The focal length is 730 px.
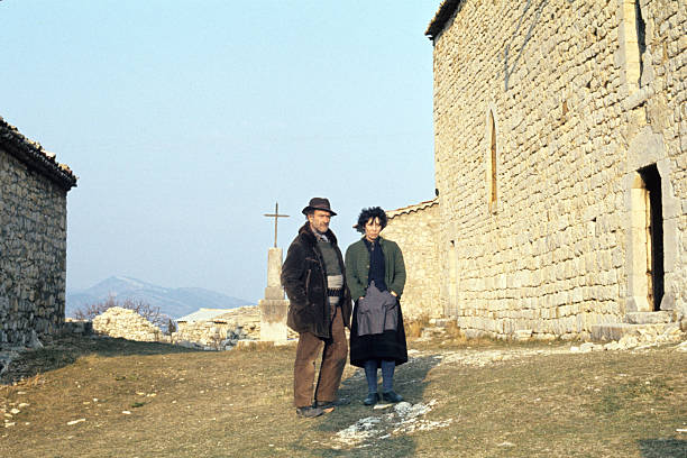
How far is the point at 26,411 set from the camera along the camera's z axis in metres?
8.47

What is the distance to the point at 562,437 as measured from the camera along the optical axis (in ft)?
15.0

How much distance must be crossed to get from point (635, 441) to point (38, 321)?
11.4 meters

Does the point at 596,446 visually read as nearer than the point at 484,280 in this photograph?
Yes

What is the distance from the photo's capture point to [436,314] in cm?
2108

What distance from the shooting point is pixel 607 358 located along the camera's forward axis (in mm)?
6902

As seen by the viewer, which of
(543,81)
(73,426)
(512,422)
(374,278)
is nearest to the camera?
(512,422)

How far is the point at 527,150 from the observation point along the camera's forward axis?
13.1 meters

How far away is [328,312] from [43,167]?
8.44 metres

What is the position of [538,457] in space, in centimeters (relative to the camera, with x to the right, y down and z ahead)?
(114, 133, 426)

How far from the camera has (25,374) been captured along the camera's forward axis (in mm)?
10023

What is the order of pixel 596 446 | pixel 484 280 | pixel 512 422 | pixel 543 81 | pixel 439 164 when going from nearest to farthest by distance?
pixel 596 446 → pixel 512 422 → pixel 543 81 → pixel 484 280 → pixel 439 164

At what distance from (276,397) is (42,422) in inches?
103

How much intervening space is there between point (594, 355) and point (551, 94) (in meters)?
5.65

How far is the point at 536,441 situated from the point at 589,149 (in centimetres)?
686

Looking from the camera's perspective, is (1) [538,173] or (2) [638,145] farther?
(1) [538,173]

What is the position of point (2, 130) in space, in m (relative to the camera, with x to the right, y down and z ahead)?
(-4.99, -1.44, 10.68)

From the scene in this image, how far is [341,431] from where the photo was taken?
5840 millimetres

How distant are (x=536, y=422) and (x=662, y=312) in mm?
4074

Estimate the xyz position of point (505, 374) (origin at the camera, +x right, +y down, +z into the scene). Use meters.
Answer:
(1.55, 1.39, 6.96)

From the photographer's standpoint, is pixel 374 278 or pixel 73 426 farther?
pixel 73 426

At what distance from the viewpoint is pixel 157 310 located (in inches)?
2370

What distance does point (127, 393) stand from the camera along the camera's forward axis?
950cm
